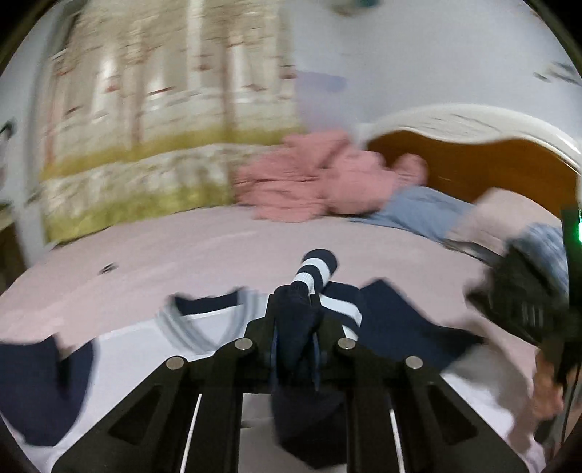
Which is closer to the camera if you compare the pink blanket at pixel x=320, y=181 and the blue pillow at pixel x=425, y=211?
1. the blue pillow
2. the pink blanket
1.
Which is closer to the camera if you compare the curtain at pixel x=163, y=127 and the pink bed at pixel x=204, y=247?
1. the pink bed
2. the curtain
1.
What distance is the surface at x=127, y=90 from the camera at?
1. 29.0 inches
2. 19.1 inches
1.
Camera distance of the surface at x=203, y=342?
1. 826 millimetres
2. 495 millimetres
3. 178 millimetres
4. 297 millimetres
4.
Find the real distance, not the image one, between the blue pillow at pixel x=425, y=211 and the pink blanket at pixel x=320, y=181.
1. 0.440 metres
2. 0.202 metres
1.
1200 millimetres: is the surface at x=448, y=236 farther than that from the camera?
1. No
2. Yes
1.
